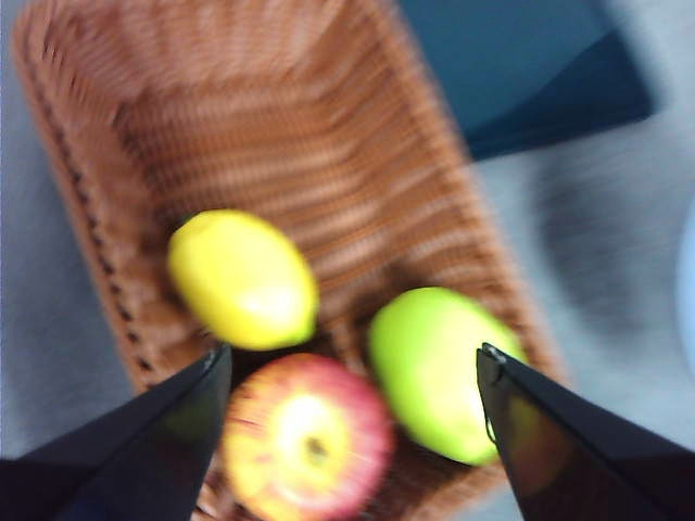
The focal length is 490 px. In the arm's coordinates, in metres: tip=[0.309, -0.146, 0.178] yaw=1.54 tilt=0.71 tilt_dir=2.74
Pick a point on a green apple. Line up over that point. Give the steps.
Green apple: pixel (433, 368)
Spot straight below the gripper: (291, 393)
Offset right in the image: about 0.067 m
Offset up in the image: about 0.011 m
Image right, in the arm's axes = (cos(yaw), sin(yaw)) = (cos(1.54), sin(1.54)) = (0.031, 1.000)
Image up, in the arm's axes = (-sin(yaw), cos(yaw)) = (-1.000, 0.031)
Move = offset right * image right + offset up * image up = 0.067 * (0.031, 1.000) + 0.011 * (-1.000, 0.031) = (-0.009, 0.067) m
New position = tip + move = (0.309, -0.146) + (-0.009, 0.067) = (0.300, -0.079) m
Distance to move = sqrt((-0.009)^2 + 0.067^2) = 0.068 m
Lined up before the move (within 0.02 m)? 0.068 >= 0.02, so no
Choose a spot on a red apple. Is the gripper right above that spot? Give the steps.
Red apple: pixel (307, 435)
Spot straight below the gripper: (291, 393)
Offset right in the image: about 0.008 m
Offset up in the image: about -0.018 m
Image right, in the arm's axes = (cos(yaw), sin(yaw)) = (cos(1.54), sin(1.54)) = (0.031, 1.000)
Image up, in the arm's axes = (-sin(yaw), cos(yaw)) = (-1.000, 0.031)
Move = offset right * image right + offset up * image up = 0.008 * (0.031, 1.000) + (-0.018) * (-1.000, 0.031) = (0.018, 0.007) m
New position = tip + move = (0.309, -0.146) + (0.018, 0.007) = (0.327, -0.139) m
Distance to move = sqrt(0.018^2 + 0.007^2) = 0.019 m
Lined up (within 0.02 m)? 0.019 < 0.02, so yes
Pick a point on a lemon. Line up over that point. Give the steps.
Lemon: pixel (242, 279)
Spot straight below the gripper: (291, 393)
Offset right in the image: about -0.023 m
Offset up in the image: about 0.051 m
Image right, in the arm's axes = (cos(yaw), sin(yaw)) = (cos(1.54), sin(1.54)) = (0.031, 1.000)
Image up, in the arm's axes = (-sin(yaw), cos(yaw)) = (-1.000, 0.031)
Move = offset right * image right + offset up * image up = -0.023 * (0.031, 1.000) + 0.051 * (-1.000, 0.031) = (-0.052, -0.021) m
New position = tip + move = (0.309, -0.146) + (-0.052, -0.021) = (0.257, -0.167) m
Distance to move = sqrt((-0.052)^2 + (-0.021)^2) = 0.056 m
Lined up before the move (within 0.02 m)? 0.056 >= 0.02, so no
